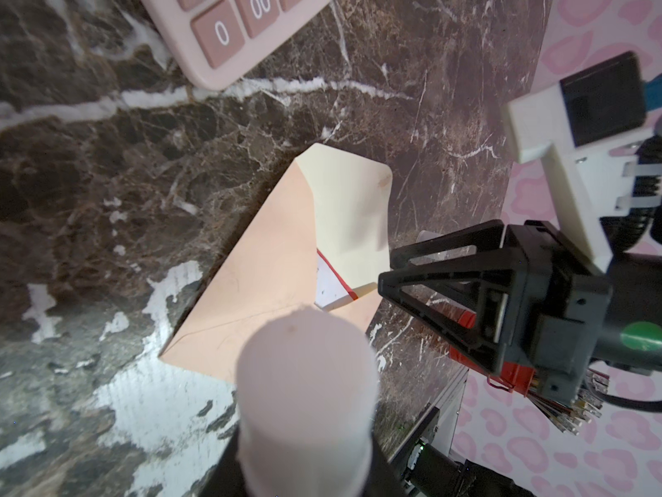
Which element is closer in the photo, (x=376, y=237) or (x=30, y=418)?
(x=30, y=418)

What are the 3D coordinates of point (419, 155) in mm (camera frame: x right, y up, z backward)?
(80, 81, -268)

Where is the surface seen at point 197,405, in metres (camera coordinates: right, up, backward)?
(-0.072, -0.078, -0.142)

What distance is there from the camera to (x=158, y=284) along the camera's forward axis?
0.113 metres

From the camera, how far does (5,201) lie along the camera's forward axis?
73 mm

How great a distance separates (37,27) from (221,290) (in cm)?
10.5

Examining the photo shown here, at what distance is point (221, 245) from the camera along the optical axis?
0.132 meters

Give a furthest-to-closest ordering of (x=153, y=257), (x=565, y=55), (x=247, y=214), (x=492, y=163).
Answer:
(x=565, y=55) → (x=492, y=163) → (x=247, y=214) → (x=153, y=257)

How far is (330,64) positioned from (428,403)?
20.38 inches

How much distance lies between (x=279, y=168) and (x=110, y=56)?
8.1 cm

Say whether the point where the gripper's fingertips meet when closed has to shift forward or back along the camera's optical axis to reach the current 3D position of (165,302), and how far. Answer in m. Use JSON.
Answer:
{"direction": "forward", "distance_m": 0.023}

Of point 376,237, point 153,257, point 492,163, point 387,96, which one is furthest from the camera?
point 492,163

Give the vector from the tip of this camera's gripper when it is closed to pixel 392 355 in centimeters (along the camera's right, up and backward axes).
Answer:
(8.0, -6.6, -23.8)

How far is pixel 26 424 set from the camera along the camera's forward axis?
0.288 ft

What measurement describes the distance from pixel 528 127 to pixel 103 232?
194 mm

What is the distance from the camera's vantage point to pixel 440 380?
0.531 meters

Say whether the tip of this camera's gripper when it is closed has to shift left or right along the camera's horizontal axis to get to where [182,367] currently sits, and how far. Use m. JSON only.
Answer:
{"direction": "left", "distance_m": 0.062}

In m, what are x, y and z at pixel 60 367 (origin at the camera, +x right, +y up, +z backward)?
(-0.100, -0.041, -0.092)

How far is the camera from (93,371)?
0.100 m

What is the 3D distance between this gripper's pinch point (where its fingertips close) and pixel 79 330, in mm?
86

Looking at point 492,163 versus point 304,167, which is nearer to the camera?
point 304,167

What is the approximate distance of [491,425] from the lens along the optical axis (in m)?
0.709

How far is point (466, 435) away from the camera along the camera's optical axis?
2.454 feet

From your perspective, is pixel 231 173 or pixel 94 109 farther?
pixel 231 173

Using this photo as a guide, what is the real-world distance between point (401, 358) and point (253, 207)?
11.23 inches

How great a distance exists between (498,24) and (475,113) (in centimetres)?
9.2

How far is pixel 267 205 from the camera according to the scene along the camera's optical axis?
140mm
